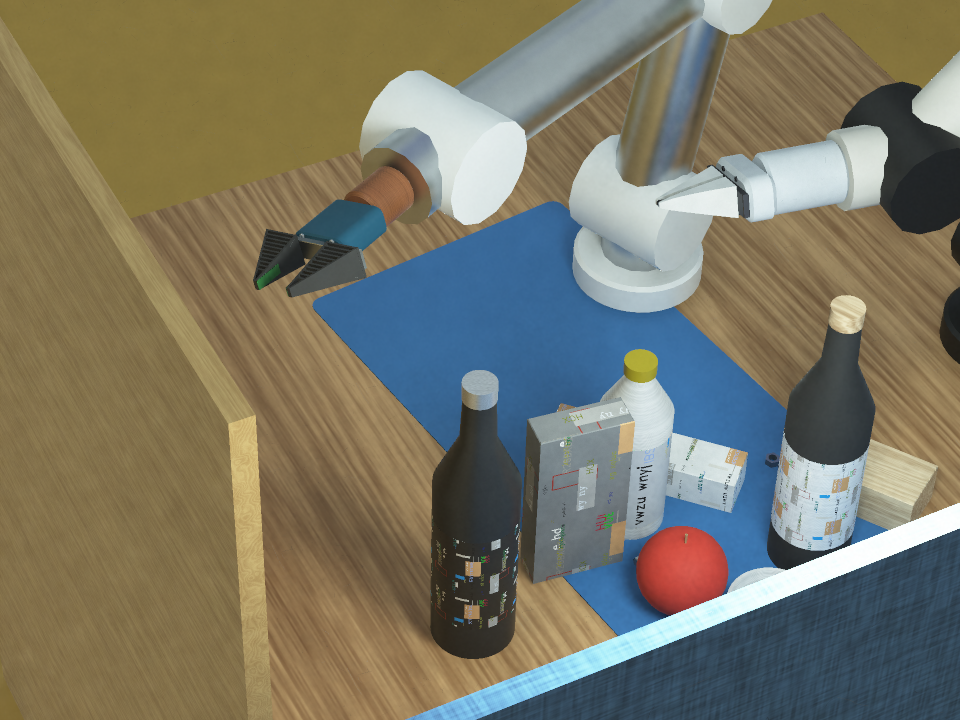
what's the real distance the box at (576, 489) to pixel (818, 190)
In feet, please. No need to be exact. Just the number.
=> 1
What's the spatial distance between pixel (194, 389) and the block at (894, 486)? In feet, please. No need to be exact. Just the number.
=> 3
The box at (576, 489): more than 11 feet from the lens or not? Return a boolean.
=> false
